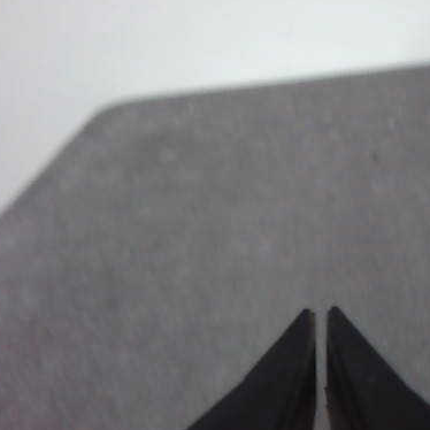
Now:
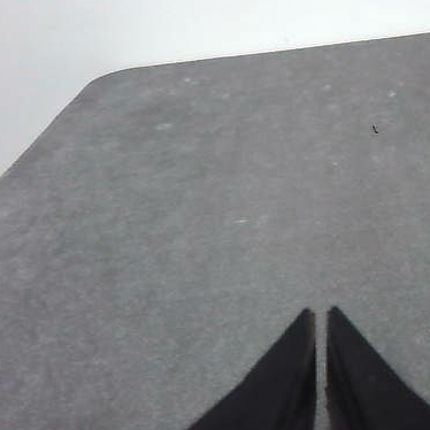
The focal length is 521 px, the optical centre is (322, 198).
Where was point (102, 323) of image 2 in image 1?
[106, 350]
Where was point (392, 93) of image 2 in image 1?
[392, 122]
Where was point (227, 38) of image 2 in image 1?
[230, 69]
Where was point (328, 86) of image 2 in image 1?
[329, 116]
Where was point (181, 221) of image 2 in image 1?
[184, 248]
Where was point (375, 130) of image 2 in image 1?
[375, 159]
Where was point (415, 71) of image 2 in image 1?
[414, 101]
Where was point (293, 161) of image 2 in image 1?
[295, 189]
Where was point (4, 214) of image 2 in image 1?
[10, 242]
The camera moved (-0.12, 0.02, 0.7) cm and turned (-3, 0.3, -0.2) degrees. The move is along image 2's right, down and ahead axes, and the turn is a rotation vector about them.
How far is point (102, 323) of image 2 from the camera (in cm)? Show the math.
Match in image 1: (106, 350)
Lens distortion: small
Corrected for the turn = (106, 350) rotated by (3, -0.3, 0.2) degrees = (105, 320)
Parallax in x = 105 - 102 = 3 px, too small to triangulate
Depth by eye ≈ 30.3 cm
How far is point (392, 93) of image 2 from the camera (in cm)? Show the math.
Match in image 1: (392, 122)
Lens distortion: small
Corrected for the turn = (392, 122) rotated by (3, -0.3, 0.2) degrees = (390, 94)
Parallax in x = 390 - 392 = -2 px, too small to triangulate
Depth by eye ≈ 54.7 cm
